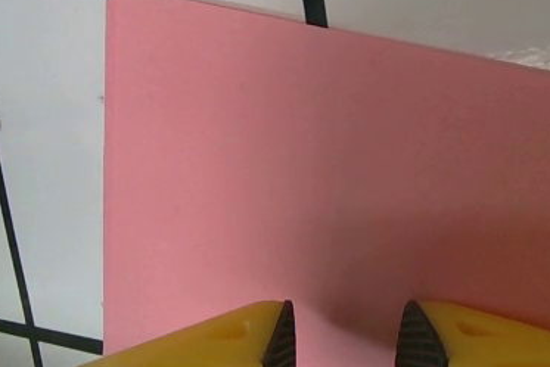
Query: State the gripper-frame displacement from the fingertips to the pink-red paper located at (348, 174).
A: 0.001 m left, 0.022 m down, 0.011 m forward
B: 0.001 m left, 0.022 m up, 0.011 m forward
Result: B
